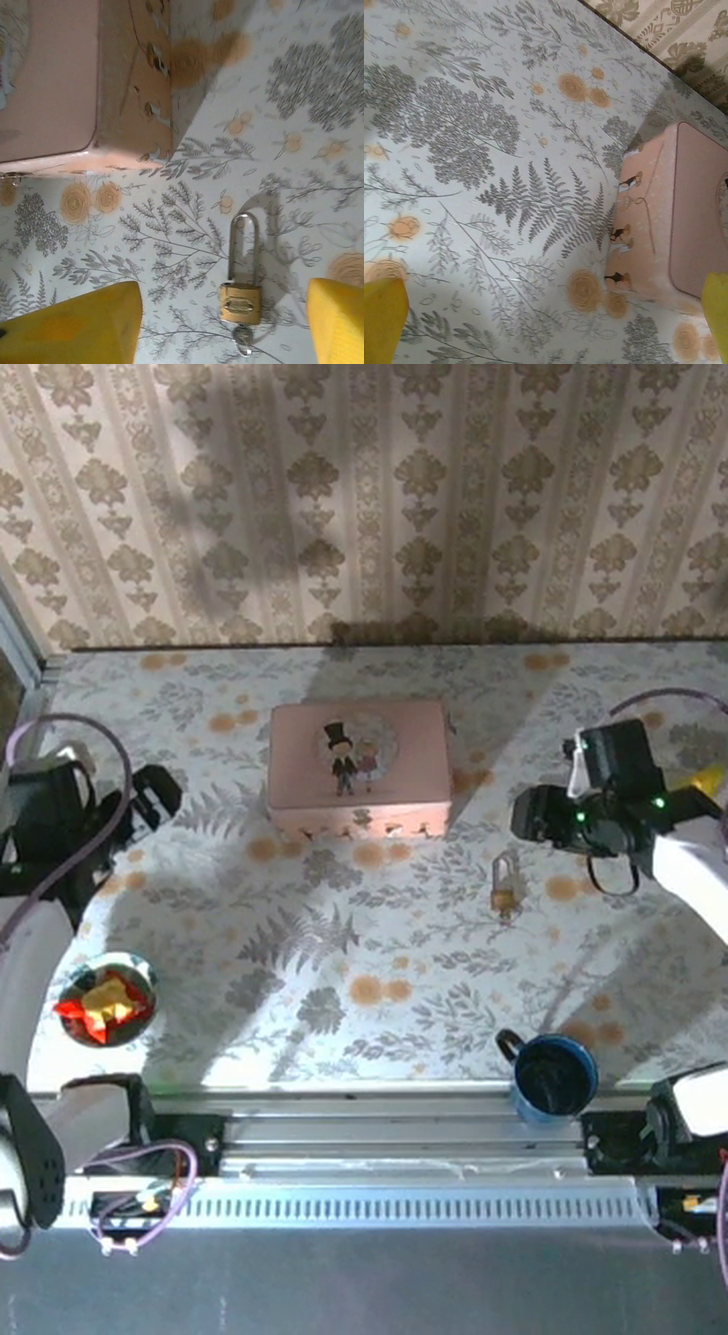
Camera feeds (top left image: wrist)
**Question:** From the camera, how far is the key at (243, 338)? Measure in cm. Roughly is fine. Say it as you would aloud.
**Answer:** twenty-two centimetres

**Question:** Tell me which way, left or right, the TCP should go for the key at (243, 338).
**Answer:** right

**Question:** Determine the vertical component, in the gripper camera image, of the key at (243, 338)'s offset from the gripper's pointing line. Measure in cm. Roughly is fine. Say it as you would aloud.
**Answer:** down thirteen centimetres

